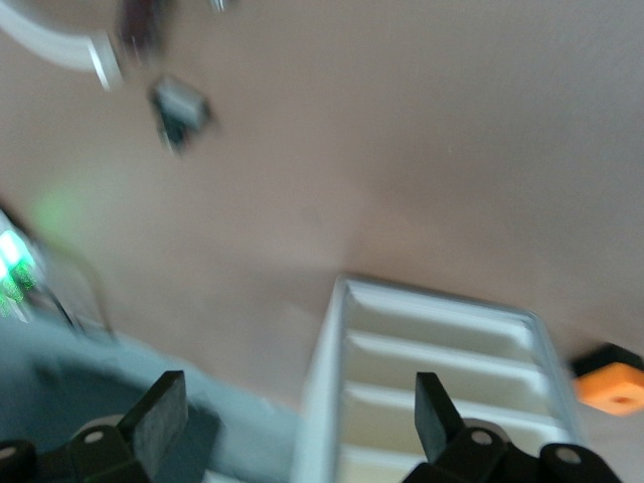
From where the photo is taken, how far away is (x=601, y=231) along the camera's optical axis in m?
0.434

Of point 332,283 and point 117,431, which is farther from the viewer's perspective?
point 332,283

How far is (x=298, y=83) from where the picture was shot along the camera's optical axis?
359 mm

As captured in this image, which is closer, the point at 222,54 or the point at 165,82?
the point at 222,54

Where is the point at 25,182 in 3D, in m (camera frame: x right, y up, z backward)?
(-0.379, 0.080, -0.489)

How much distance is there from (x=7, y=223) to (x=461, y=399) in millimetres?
645

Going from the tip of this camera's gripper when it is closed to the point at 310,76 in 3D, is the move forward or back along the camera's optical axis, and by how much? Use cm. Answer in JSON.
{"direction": "forward", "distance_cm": 18.9}

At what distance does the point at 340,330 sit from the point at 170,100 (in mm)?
309

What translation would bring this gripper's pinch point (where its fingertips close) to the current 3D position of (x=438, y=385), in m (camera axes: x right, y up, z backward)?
(0.050, 0.013, 0.027)

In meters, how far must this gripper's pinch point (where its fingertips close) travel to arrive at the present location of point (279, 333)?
0.509

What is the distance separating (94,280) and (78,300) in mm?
83

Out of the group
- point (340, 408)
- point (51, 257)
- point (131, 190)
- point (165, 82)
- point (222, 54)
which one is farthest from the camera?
point (51, 257)

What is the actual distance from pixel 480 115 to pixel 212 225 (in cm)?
33.5

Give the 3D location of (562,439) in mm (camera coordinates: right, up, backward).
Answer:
(268, -218, -436)

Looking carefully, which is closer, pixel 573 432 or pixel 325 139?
pixel 325 139

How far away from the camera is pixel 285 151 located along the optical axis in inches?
16.20

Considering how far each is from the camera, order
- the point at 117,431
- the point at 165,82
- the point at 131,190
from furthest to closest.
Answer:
1. the point at 131,190
2. the point at 165,82
3. the point at 117,431

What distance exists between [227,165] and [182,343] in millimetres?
429

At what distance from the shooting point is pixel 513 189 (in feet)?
1.342

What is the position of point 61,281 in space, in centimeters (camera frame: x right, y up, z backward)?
(-43.1, -5.8, -63.3)

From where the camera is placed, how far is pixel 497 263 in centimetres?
48.7

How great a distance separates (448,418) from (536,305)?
0.490 meters

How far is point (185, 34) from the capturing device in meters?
0.340

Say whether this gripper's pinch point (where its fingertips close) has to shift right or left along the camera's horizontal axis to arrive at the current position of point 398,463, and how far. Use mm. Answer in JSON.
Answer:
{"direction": "right", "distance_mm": 84}

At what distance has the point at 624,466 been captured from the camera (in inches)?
33.78

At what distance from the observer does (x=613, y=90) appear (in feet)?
1.080

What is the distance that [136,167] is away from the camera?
450 millimetres
